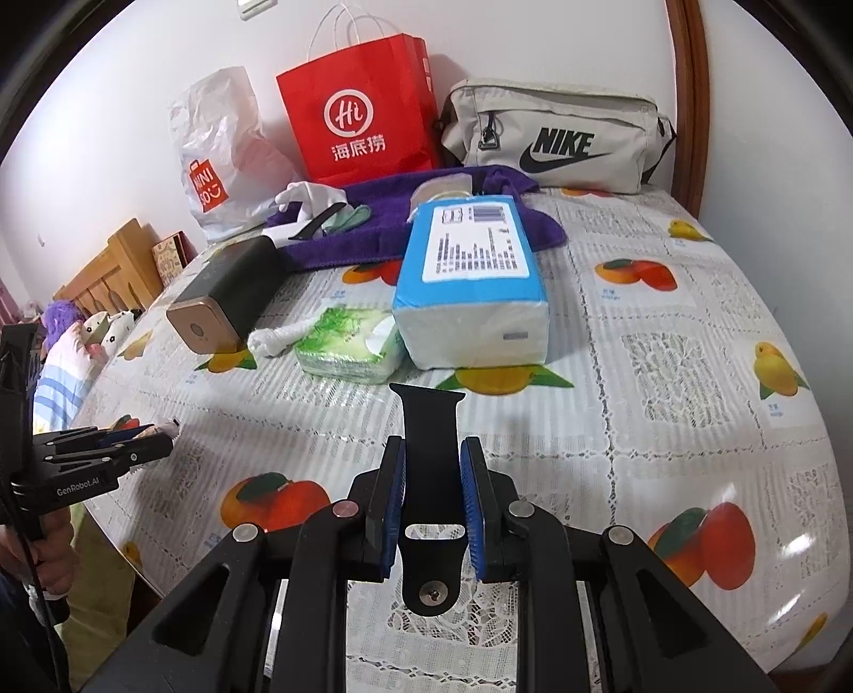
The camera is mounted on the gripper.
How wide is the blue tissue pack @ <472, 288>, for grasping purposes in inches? 3.4 in.
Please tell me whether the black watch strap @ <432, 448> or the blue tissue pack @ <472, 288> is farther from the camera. The blue tissue pack.
